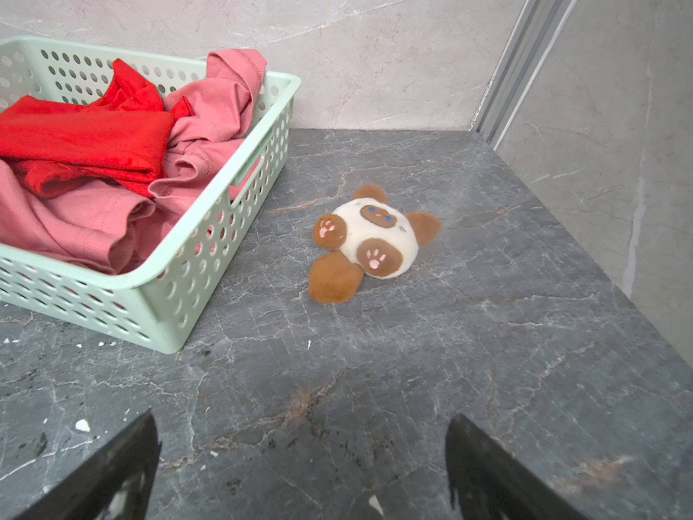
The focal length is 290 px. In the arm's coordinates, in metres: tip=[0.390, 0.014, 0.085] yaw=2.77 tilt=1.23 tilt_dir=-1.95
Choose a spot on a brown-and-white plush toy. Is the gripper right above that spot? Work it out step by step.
Brown-and-white plush toy: pixel (370, 238)
Going straight down, the gripper lands at: (295, 475)
Error right in the image ≈ 0.051 m
Error up in the image ≈ 0.128 m
Image right, in the arm's axes = (cos(yaw), sin(yaw)) = (cos(2.77), sin(2.77)) = (-0.932, 0.363)
Image up, in the arm's axes = (-sin(yaw), cos(yaw)) = (-0.363, -0.932)
Move = error right · image right + error up · image up = 0.051 · (-0.932, 0.363) + 0.128 · (-0.363, -0.932) = (-0.094, -0.101) m
New position = tip + move = (0.390, 0.014) + (-0.094, -0.101) = (0.296, -0.087) m
Distance to move = √((-0.094)² + (-0.101)²) = 0.138 m
Lined up (within 0.02 m)? 0.138 ≥ 0.02, so no
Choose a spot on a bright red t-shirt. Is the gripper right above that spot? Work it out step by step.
Bright red t-shirt: pixel (54, 134)
Going straight down, the gripper lands at: (295, 475)
Error right in the image ≈ -0.178 m
Error up in the image ≈ 0.178 m
Image right, in the arm's axes = (cos(yaw), sin(yaw)) = (cos(2.77), sin(2.77)) = (-0.932, 0.363)
Image up, in the arm's axes = (-sin(yaw), cos(yaw)) = (-0.363, -0.932)
Move = error right · image right + error up · image up = -0.178 · (-0.932, 0.363) + 0.178 · (-0.363, -0.932) = (0.101, -0.231) m
New position = tip + move = (0.390, 0.014) + (0.101, -0.231) = (0.491, -0.217) m
Distance to move = √(0.101² + (-0.231)²) = 0.252 m
Lined up (within 0.02 m)? 0.252 ≥ 0.02, so no
